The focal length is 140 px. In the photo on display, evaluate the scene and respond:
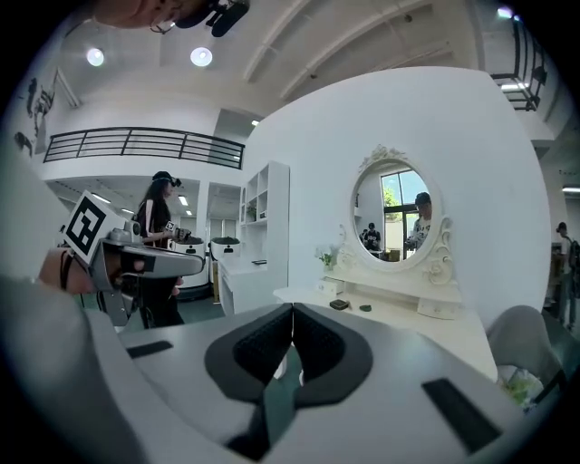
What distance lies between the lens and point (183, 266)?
5.69 inches

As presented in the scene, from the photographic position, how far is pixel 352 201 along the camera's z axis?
2.701 ft

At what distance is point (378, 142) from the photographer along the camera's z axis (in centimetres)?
65.9

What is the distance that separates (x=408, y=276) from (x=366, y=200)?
1.621 feet

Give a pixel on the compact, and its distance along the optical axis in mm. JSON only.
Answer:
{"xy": [339, 304], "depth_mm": 560}

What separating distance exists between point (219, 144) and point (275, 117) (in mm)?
2043

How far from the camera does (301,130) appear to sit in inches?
51.08

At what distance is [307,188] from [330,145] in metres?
0.417

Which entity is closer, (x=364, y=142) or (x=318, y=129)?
(x=364, y=142)

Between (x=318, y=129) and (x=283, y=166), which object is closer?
(x=318, y=129)

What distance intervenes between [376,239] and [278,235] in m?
0.907

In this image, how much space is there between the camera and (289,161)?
1.469 m

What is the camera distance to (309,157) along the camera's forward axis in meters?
1.189

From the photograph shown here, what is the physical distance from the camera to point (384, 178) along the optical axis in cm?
68.2

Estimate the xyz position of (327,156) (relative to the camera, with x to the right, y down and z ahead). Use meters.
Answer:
(0.289, -0.649, 1.014)

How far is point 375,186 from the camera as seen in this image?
0.728 meters

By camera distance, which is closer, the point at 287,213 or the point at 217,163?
the point at 287,213

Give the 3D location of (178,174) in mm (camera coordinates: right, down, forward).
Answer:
(-2468, -1329, 2337)
